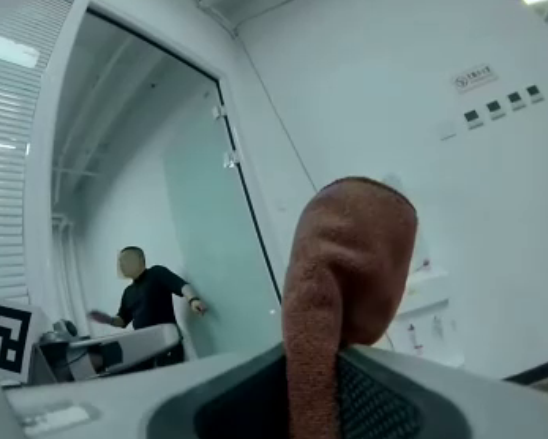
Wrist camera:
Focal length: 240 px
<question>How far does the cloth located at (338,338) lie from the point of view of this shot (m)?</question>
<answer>~0.09 meters</answer>
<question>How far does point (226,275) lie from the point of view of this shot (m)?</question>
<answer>~1.52 meters</answer>
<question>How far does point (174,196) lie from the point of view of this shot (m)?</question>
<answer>~1.92 meters</answer>
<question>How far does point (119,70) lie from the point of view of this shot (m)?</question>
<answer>~2.15 meters</answer>
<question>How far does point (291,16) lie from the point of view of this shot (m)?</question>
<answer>~1.51 meters</answer>
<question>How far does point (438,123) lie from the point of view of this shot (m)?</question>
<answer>~1.00 meters</answer>
